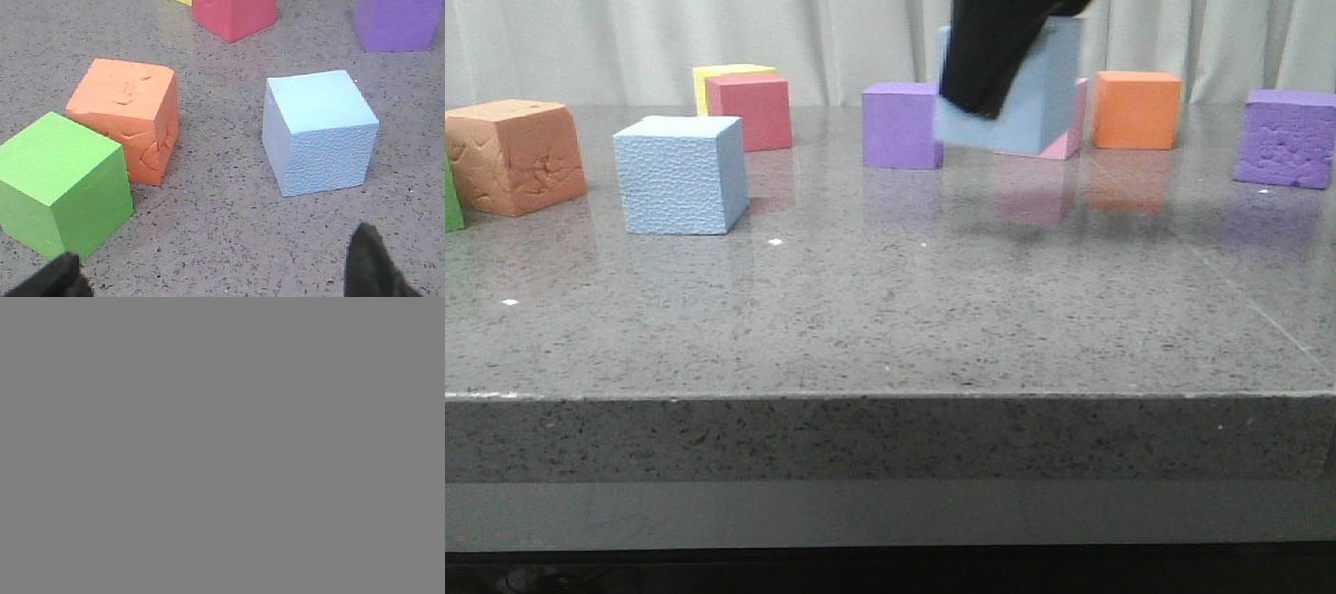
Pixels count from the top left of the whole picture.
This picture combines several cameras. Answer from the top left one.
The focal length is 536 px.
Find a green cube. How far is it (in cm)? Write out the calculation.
Location: (58, 182)
Edge pixels: (22, 130), (101, 243)
Span in the image = √((101 - 22)² + (243 - 130)²) = 138 px
Real span ≈ 8.5 cm
Depth = focal length · real span / span in the image = 536 · 8.5 / 138 = 33.0 cm
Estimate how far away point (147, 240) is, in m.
0.350
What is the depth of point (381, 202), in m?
0.376
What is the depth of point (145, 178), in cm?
38.1
